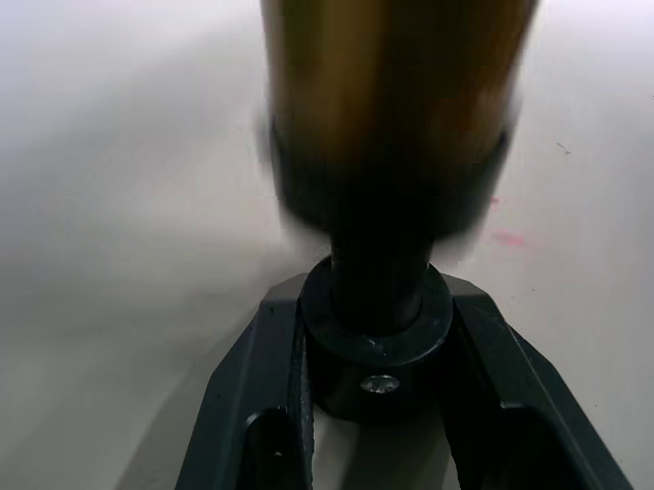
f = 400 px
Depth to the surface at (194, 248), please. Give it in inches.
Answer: 4.4 inches
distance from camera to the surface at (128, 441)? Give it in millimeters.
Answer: 82 millimeters
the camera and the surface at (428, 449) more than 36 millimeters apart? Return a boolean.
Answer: True
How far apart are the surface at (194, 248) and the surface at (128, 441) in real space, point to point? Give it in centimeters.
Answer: 5.0 centimeters
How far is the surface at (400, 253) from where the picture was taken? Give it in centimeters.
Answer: 5.8 centimeters
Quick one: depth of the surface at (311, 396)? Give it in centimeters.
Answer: 7.8 centimeters
